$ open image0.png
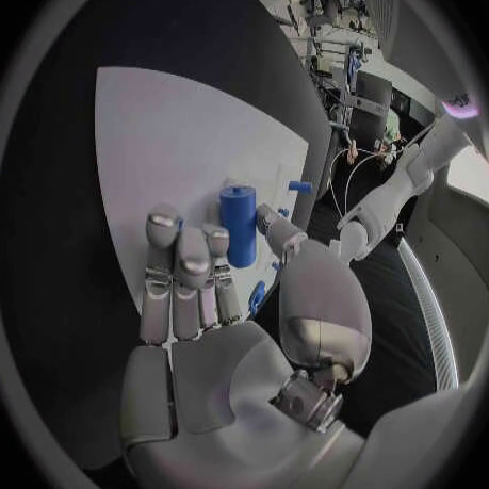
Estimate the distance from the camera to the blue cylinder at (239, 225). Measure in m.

Approximately 0.132 m.

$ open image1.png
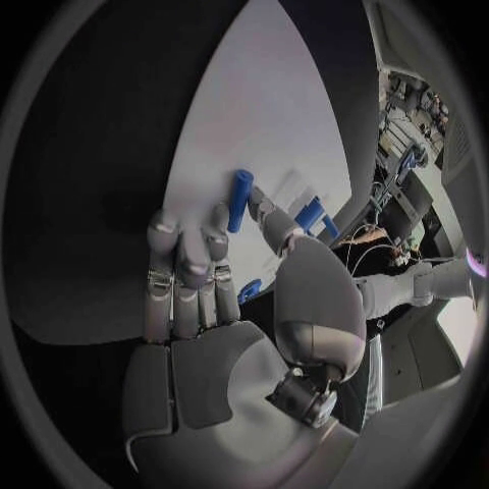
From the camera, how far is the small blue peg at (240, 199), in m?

Maybe 0.118 m.

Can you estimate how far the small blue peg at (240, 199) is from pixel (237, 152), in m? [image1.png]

That's roughly 0.033 m.

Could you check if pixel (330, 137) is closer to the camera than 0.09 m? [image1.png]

No.

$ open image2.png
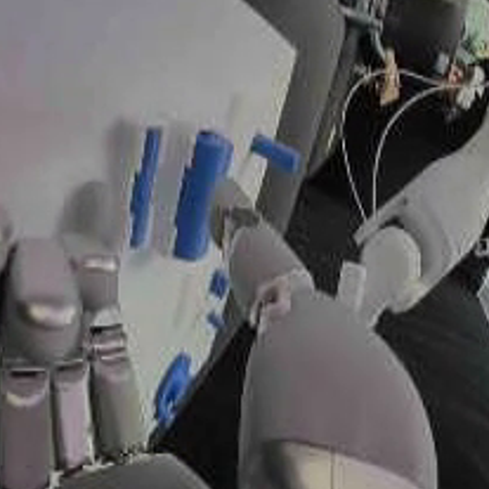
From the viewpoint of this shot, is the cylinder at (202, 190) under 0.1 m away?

No.

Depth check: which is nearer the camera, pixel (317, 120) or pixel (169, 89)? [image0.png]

Looks like pixel (169, 89).

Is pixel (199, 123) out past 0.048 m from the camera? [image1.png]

Yes.

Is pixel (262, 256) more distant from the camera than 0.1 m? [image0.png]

Yes.

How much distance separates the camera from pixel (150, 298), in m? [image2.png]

Maybe 0.219 m.

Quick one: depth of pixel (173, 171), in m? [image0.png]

Maybe 0.096 m.

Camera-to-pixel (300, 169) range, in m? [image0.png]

Estimated at 0.319 m.

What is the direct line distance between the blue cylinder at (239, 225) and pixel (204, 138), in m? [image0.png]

About 0.069 m.

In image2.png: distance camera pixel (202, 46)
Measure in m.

It's 0.172 m away.

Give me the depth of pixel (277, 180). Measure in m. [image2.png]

Approximately 0.497 m.

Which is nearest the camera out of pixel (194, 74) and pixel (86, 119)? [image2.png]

It looks like pixel (86, 119) is nearer.

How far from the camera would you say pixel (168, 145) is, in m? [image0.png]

Depth: 0.085 m.

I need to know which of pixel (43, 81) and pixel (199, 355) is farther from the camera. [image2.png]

Pixel (199, 355) is further.

